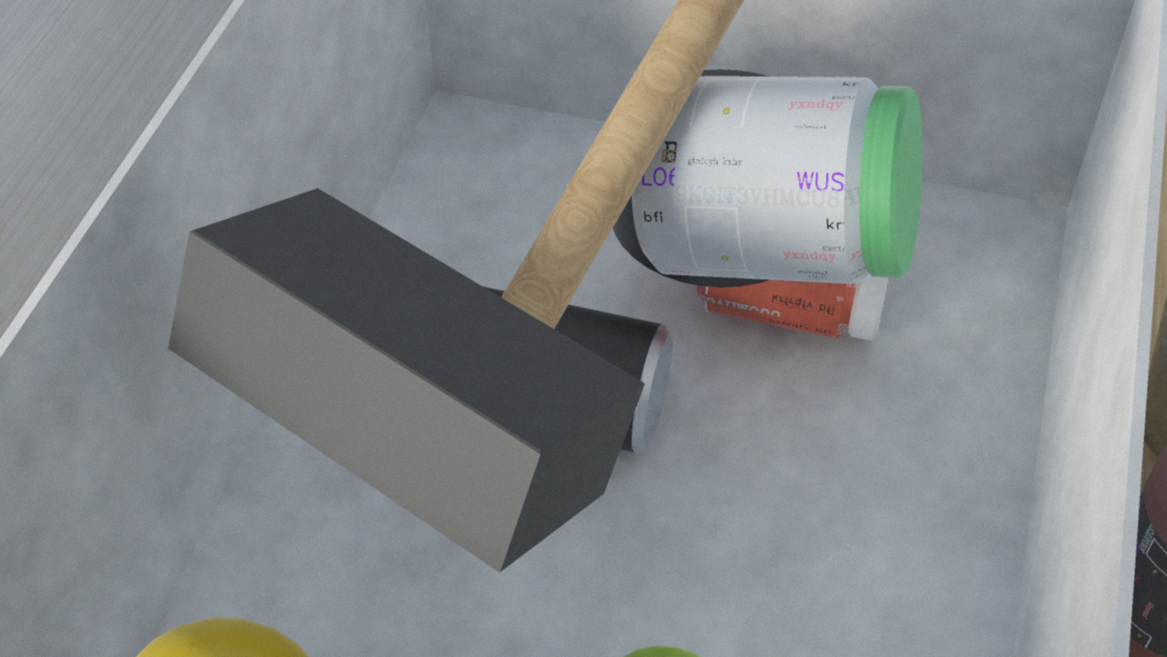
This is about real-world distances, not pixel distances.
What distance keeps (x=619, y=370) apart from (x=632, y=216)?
0.20 m

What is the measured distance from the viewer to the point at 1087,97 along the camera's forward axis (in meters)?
0.83

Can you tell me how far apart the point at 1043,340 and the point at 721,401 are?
0.18 m

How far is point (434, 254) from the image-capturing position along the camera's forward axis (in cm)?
87.3

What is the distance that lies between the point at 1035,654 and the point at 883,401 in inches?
7.74

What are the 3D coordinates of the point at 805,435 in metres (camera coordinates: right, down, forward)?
(0.115, 0.055, 0.787)

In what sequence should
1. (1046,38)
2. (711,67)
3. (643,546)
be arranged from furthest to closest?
1. (711,67)
2. (1046,38)
3. (643,546)

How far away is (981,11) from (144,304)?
17.90 inches

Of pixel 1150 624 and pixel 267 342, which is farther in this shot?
pixel 1150 624

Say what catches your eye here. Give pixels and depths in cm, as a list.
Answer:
- jar (785, 181): 63.0 cm

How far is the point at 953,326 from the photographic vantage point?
83.3cm

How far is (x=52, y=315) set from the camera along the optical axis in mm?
578

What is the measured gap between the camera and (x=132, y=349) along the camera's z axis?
2.113ft

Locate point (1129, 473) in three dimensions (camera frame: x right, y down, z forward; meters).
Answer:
(0.182, 0.048, 0.509)

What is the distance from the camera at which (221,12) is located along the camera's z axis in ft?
3.55

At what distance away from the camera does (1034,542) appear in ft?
2.34

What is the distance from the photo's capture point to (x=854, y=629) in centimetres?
71.5
